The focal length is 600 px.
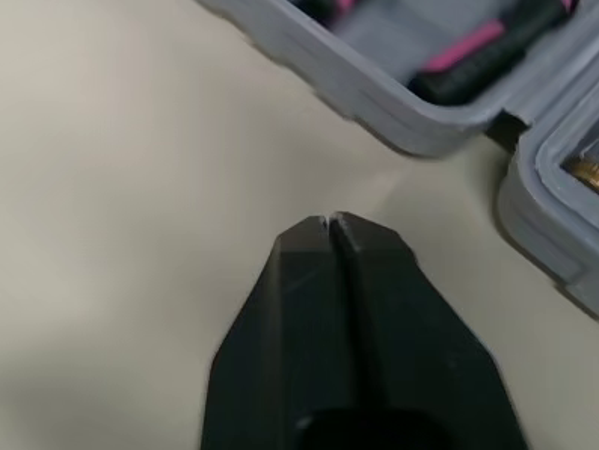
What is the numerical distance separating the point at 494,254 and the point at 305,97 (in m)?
0.06

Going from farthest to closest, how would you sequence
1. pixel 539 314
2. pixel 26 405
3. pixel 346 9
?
pixel 346 9 > pixel 539 314 > pixel 26 405

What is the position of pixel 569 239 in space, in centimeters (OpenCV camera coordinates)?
(5.6, 0.3, 12.5)

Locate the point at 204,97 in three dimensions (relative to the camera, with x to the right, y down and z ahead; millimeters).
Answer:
(-24, -32, 146)

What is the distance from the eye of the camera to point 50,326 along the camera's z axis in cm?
11.5

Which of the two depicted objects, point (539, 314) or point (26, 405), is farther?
point (539, 314)

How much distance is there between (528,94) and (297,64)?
5.7 cm

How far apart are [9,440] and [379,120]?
103mm

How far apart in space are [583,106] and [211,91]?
9.1 cm

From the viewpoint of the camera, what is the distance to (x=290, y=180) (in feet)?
0.45

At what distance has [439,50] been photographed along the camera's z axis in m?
0.15

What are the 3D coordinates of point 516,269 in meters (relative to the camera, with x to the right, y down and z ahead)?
(0.050, 0.010, 0.138)

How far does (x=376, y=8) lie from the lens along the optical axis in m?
0.16

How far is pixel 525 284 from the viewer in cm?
13.7

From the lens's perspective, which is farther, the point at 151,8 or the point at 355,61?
the point at 151,8

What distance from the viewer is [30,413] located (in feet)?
0.35

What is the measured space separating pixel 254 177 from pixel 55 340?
0.180 feet

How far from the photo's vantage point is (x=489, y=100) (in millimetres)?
142

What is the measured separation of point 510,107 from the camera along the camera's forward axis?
14.1cm

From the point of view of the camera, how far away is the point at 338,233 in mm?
88

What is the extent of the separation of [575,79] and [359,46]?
0.05m

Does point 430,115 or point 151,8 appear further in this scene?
point 151,8

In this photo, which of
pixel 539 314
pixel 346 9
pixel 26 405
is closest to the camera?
pixel 26 405
